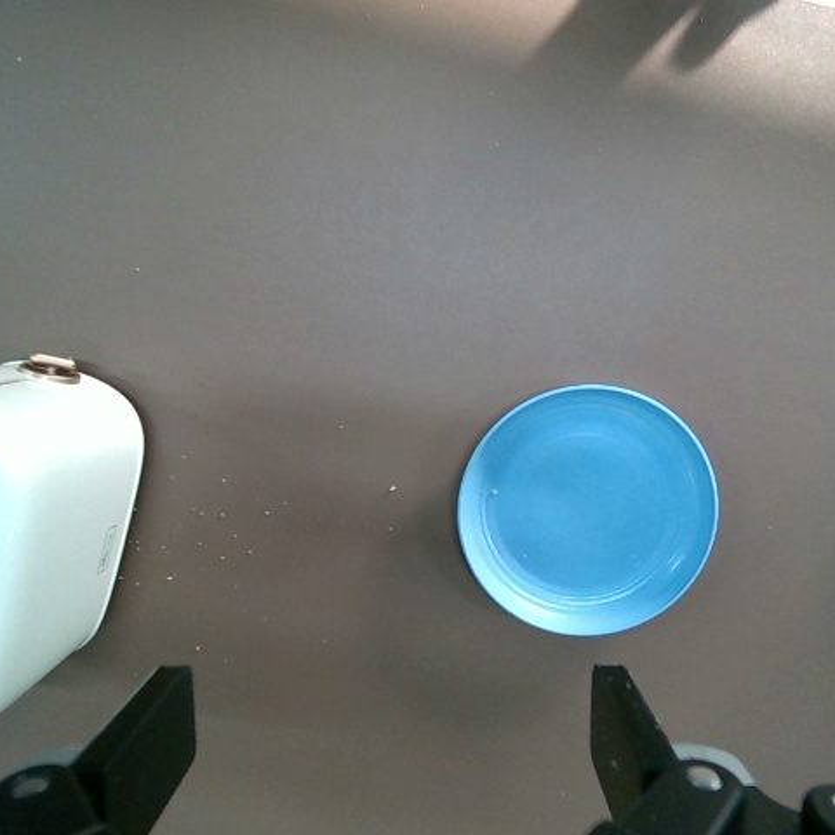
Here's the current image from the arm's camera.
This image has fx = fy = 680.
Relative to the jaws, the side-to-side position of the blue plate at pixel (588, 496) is 5.1 inches right.
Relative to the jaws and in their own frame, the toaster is 9.0 inches left, 0.8 inches up and 8.3 inches forward.
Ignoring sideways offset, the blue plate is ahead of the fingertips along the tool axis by 14.5 inches.
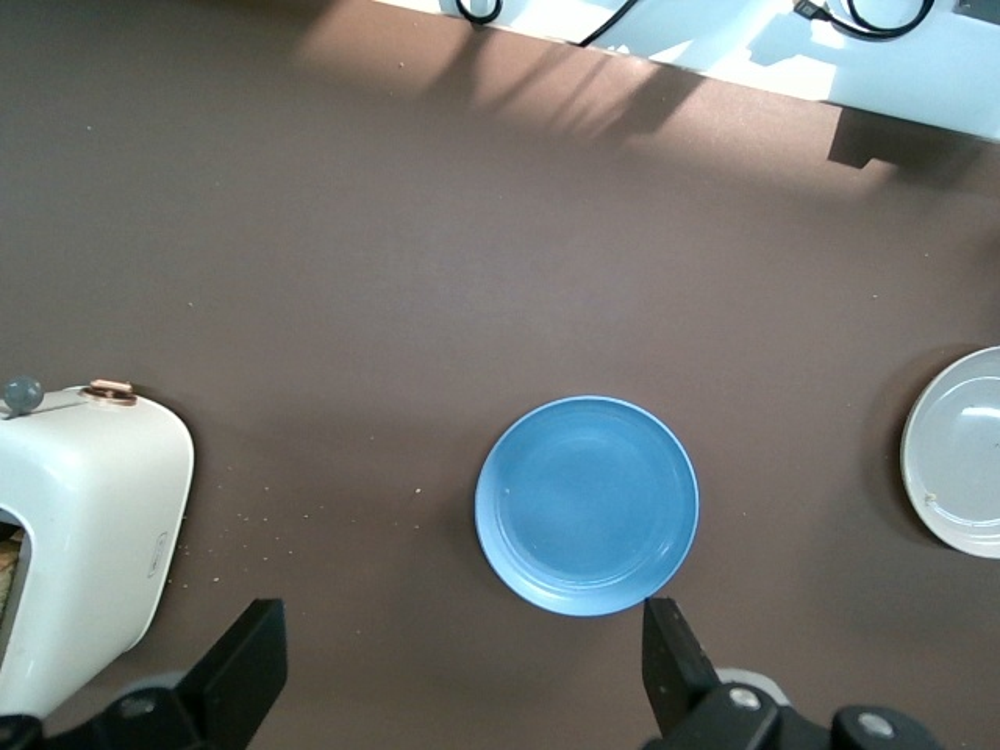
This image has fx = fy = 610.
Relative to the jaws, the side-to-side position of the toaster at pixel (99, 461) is 10.2 inches left.
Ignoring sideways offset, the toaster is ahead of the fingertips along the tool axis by 9.2 inches.
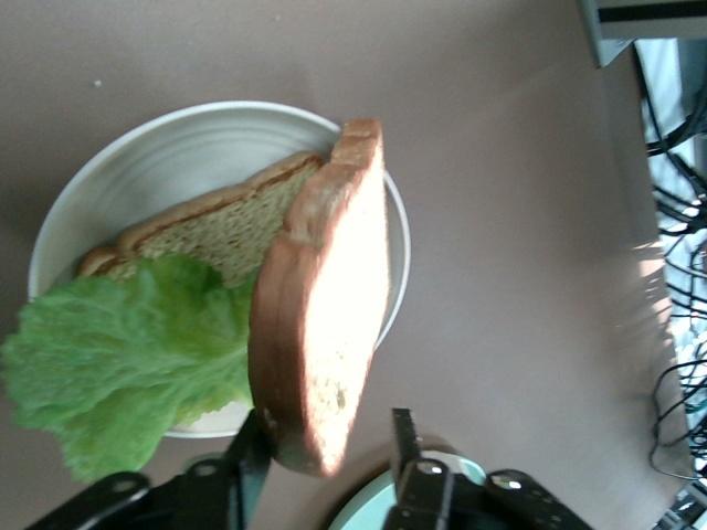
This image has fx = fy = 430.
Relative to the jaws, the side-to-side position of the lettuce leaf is 4.0 inches left.
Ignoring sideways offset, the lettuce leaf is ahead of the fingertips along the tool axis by 1.2 inches.
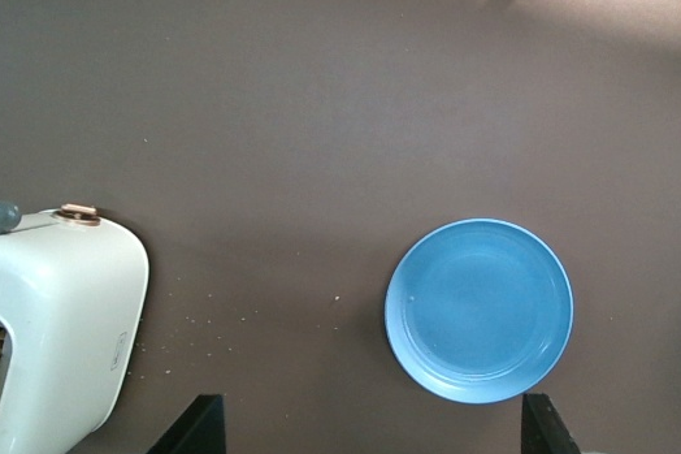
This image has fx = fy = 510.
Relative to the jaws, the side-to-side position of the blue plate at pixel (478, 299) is 3.4 inches right.
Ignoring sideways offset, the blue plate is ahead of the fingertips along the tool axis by 14.9 inches.
